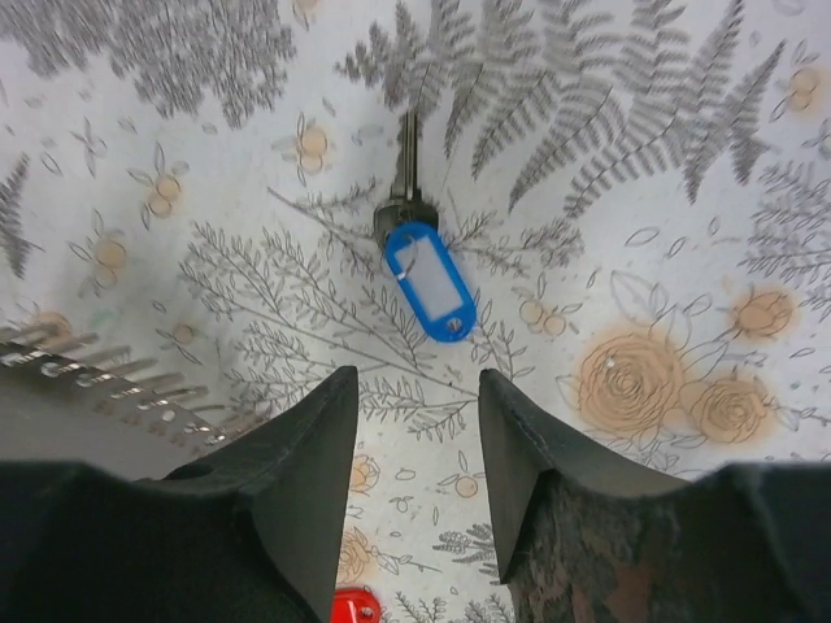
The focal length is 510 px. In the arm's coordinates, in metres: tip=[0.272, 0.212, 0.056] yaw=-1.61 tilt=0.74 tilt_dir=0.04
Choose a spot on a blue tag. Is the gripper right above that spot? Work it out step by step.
Blue tag: pixel (420, 260)
Spot straight below the gripper: (428, 346)
Offset right in the image ≈ -0.003 m
Offset up in the image ≈ 0.034 m
Image right, in the arm's axes = (cos(yaw), sin(yaw)) = (cos(-1.61), sin(-1.61)) = (-0.039, -0.999)
Image up, in the arm's axes = (-sin(yaw), cos(yaw)) = (0.999, -0.039)
Move = offset right × image right + offset up × image up = -0.003 × (-0.039, -0.999) + 0.034 × (0.999, -0.039) = (0.034, 0.002) m
Goal = tip + move = (0.272, 0.212) + (0.034, 0.002) = (0.306, 0.214) m
Distance to move = √(0.034² + 0.002²) = 0.034 m
Lined up (within 0.02 m)? 0.034 ≥ 0.02, so no
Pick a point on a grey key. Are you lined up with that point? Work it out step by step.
Grey key: pixel (405, 207)
Spot straight below the gripper: (428, 346)
Offset right in the image ≈ -0.009 m
Offset up in the image ≈ 0.054 m
Image right, in the arm's axes = (cos(yaw), sin(yaw)) = (cos(-1.61), sin(-1.61)) = (-0.039, -0.999)
Image up, in the arm's axes = (-sin(yaw), cos(yaw)) = (0.999, -0.039)
Move = offset right × image right + offset up × image up = -0.009 × (-0.039, -0.999) + 0.054 × (0.999, -0.039) = (0.054, 0.007) m
Goal = tip + move = (0.272, 0.212) + (0.054, 0.007) = (0.326, 0.219) m
Distance to move = √(0.054² + 0.007²) = 0.054 m
Lined up (within 0.02 m)? 0.054 ≥ 0.02, so no
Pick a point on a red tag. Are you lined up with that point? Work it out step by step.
Red tag: pixel (356, 604)
Spot straight below the gripper: (428, 346)
Offset right in the image ≈ -0.032 m
Offset up in the image ≈ -0.114 m
Image right, in the arm's axes = (cos(yaw), sin(yaw)) = (cos(-1.61), sin(-1.61)) = (-0.039, -0.999)
Image up, in the arm's axes = (-sin(yaw), cos(yaw)) = (0.999, -0.039)
Move = offset right × image right + offset up × image up = -0.032 × (-0.039, -0.999) + (-0.114) × (0.999, -0.039) = (-0.113, 0.036) m
Goal = tip + move = (0.272, 0.212) + (-0.113, 0.036) = (0.159, 0.248) m
Distance to move = √((-0.113)² + 0.036²) = 0.119 m
Lined up (within 0.02 m)? 0.119 ≥ 0.02, so no
